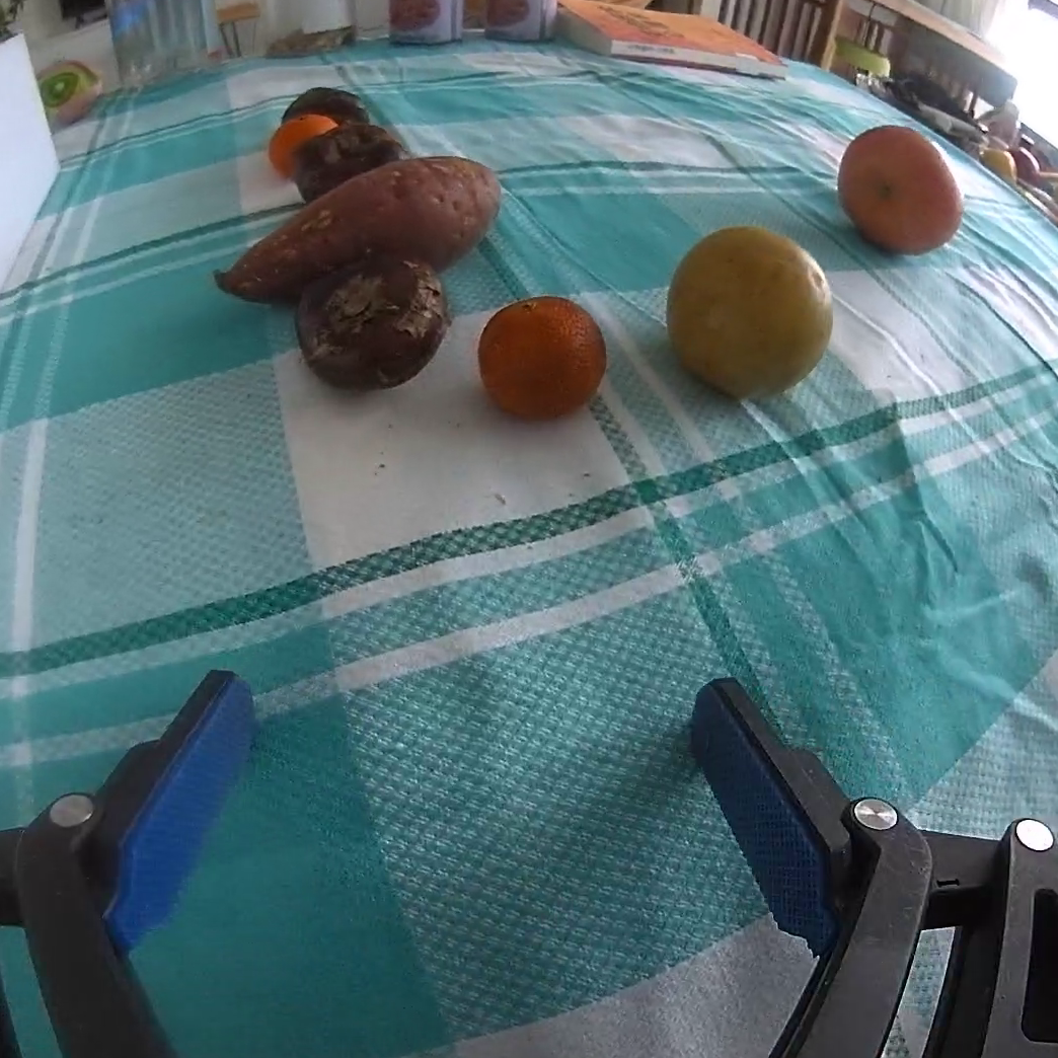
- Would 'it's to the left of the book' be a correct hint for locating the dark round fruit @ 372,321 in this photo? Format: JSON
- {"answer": "yes"}
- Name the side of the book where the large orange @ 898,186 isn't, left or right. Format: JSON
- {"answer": "left"}
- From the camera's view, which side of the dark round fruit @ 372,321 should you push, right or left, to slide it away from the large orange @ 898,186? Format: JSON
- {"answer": "right"}
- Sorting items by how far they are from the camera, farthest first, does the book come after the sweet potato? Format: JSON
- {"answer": "no"}
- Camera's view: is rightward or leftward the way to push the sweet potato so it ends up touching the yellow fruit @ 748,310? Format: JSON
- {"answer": "rightward"}
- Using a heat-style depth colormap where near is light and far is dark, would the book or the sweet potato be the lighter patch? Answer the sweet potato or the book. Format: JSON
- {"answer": "the sweet potato"}
